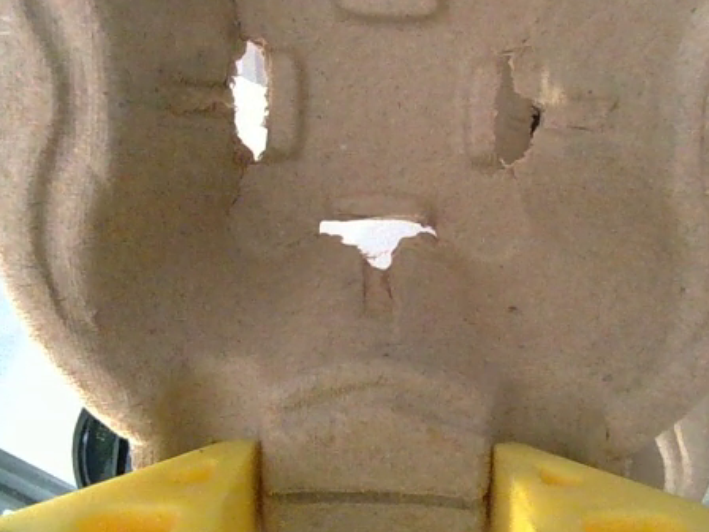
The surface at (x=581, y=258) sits 0.096 meters from the camera.
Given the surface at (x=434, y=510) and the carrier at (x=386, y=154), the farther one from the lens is the carrier at (x=386, y=154).
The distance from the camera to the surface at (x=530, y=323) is 0.097 meters.
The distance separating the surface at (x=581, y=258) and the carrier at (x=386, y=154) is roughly 0.038 meters.
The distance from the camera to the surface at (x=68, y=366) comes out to 0.083 meters.
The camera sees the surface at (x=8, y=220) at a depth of 0.077 meters.
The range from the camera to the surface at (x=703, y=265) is 0.080 meters.
